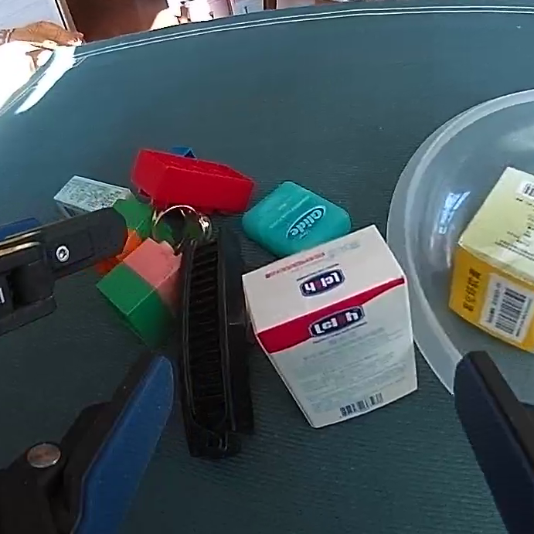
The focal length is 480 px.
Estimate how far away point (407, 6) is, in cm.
47.6
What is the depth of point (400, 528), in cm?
14.4
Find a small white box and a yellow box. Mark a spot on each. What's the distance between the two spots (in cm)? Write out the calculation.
Small white box: pixel (328, 311), depth ≈ 13.1 cm
Yellow box: pixel (521, 248), depth ≈ 15.7 cm
Offset across the image ≈ 7.1 cm
Depth offset = 15.7 - 13.1 = 2.6 cm
Total distance = √(offset across the image² + depth offset²) = √(7.1² + 2.6²) = 7.6 cm
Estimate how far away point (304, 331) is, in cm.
13.4
